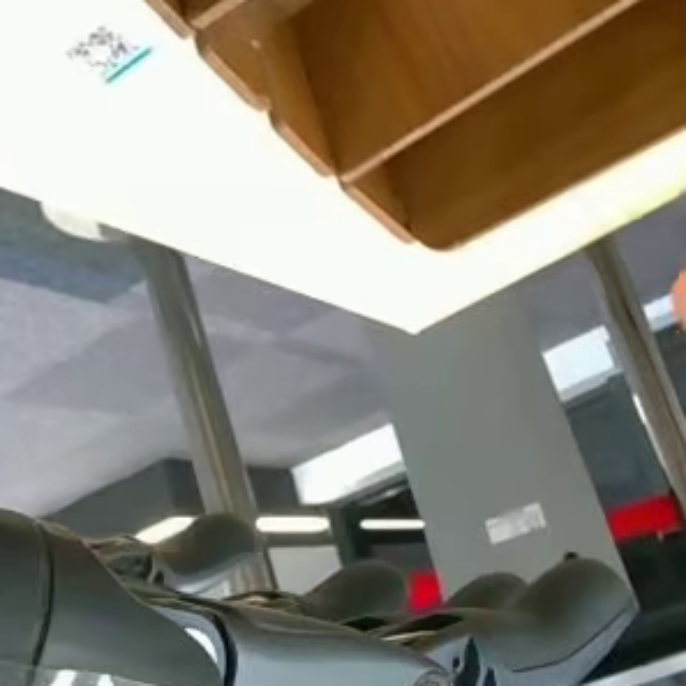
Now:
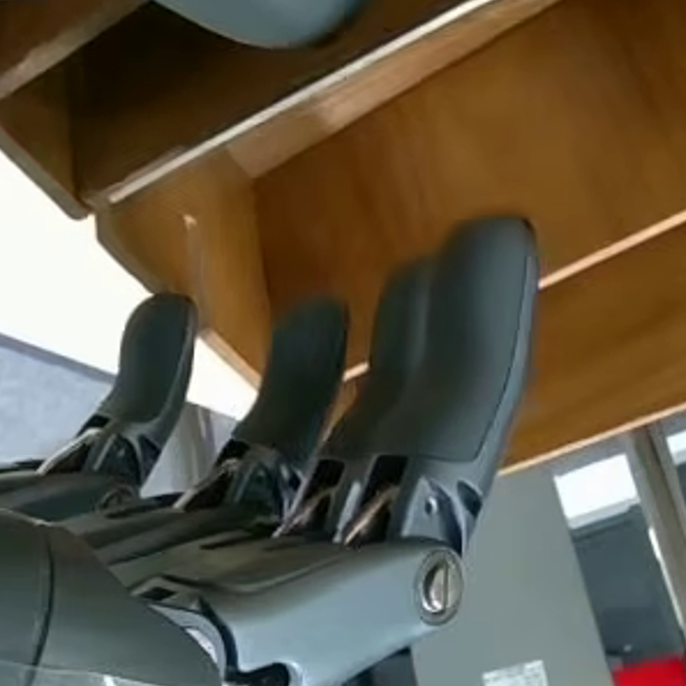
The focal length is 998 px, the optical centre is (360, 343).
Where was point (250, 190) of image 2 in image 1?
[291, 24]
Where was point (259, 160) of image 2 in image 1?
[297, 0]
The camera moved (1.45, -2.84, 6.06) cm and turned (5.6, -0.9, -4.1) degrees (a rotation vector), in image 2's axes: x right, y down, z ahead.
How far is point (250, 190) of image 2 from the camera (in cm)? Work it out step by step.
Same point in image 1: (291, 24)
Lens distortion: small
With the camera's turn undone = (291, 24) rotated by (-5.6, 0.9, 4.1) degrees = (327, 125)
Shift in x = 327 - 250 = 77 px
Pixels from centre = 327 - 360 = -33 px
Depth = (focal length × move right - pixels from centre × move ahead) / shift = (998 × 1.45 - (-33) × 6.06) / 77 = (1447.1 - (-199.98)) / 77 = 1647.08 / 77 = 21.4 cm
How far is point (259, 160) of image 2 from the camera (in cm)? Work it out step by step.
Same point in image 1: (297, 0)
Lens distortion: small
With the camera's turn undone = (297, 0) rotated by (-5.6, 0.9, 4.1) degrees = (335, 103)
Shift in x = 335 - 259 = 76 px
Pixels from centre = 335 - 360 = -25 px
Depth = (focal length × move right - pixels from centre × move ahead) / shift = (998 × 1.45 - (-25) × 6.06) / 76 = (1447.1 - (-151.5)) / 76 = 1598.6 / 76 = 21.0 cm
